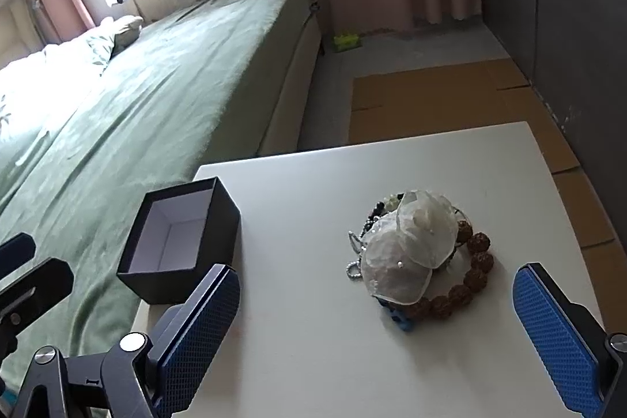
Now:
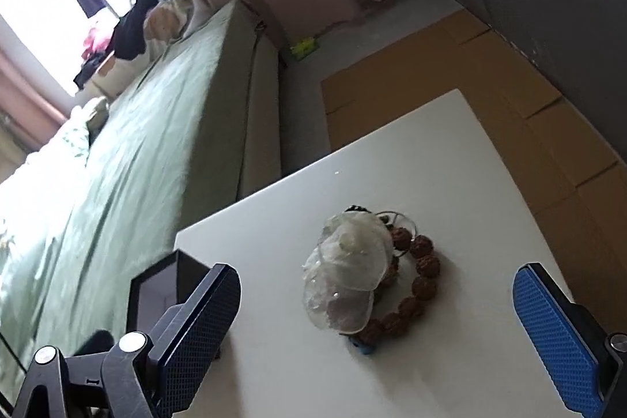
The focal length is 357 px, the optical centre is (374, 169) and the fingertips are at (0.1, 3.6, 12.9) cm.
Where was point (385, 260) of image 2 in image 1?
[452, 244]
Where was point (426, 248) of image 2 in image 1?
[484, 245]
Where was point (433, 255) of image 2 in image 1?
[489, 253]
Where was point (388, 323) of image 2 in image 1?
[438, 304]
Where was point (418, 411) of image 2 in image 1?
[447, 394]
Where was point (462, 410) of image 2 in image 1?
[491, 400]
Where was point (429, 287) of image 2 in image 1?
[481, 281]
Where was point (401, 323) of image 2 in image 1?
[449, 307]
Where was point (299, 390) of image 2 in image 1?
[321, 352]
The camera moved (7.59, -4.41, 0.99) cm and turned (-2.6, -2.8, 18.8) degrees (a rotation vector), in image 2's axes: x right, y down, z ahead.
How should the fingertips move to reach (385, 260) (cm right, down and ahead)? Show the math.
Same point in image 1: (452, 244)
Lens distortion: small
Corrected for the turn = (452, 244) rotated by (2.6, 2.8, -18.8) degrees = (487, 196)
Parallax in x = 487 - 385 = 102 px
Pixels from centre = 487 - 374 = 113 px
Depth = (focal length * move right - pixels from centre * move ahead) / parallax = (357 * 7.59 - 113 * 0.99) / 102 = (2709.63 - 111.87) / 102 = 2597.76 / 102 = 25.5 cm
Right of the camera: about 0.8 cm
Down from the camera: about 6.7 cm
Offset = (right, down, depth) - fingertips = (0.8, 6.7, 25.5) - (0.1, 3.6, 12.9) = (0.7, 3.1, 12.6) cm
Would the fingertips close on that exact spot? no
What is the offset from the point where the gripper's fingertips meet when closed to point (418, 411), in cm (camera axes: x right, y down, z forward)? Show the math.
Same point in image 1: (447, 394)
Lens distortion: too large to triangulate
Estimated depth: about 19.9 cm
Right of the camera: about 2.9 cm
Down from the camera: about 16.3 cm
Offset = (right, down, depth) - fingertips = (2.9, 16.3, 19.9) - (0.1, 3.6, 12.9) = (2.8, 12.7, 7.0) cm
Would the fingertips close on that exact spot? no
